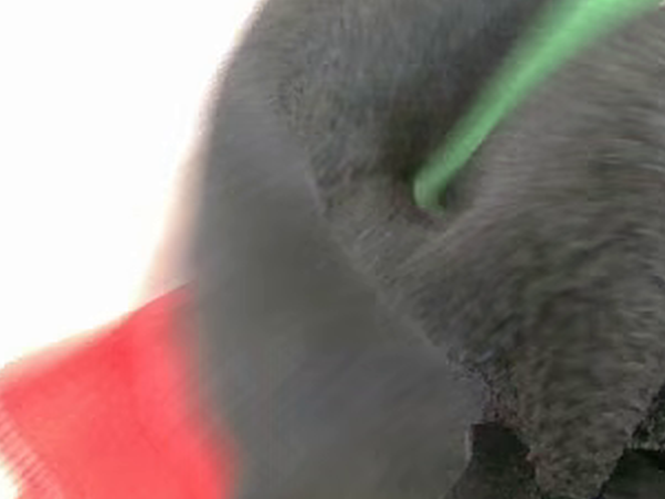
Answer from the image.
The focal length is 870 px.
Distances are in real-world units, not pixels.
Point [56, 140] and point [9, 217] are 2.0 centimeters apart.
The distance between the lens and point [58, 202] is 19.3 centimeters.
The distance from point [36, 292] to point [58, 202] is 2.1 centimeters.
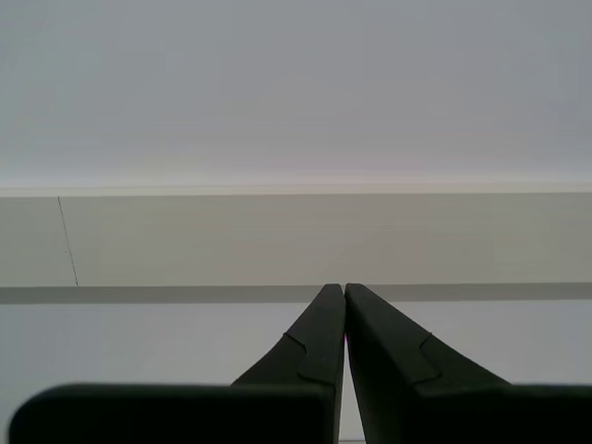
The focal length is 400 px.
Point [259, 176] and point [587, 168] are 36.7 centimeters apart.
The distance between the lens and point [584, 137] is 43.2 centimeters.
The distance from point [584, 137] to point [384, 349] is 48.6 centimeters.
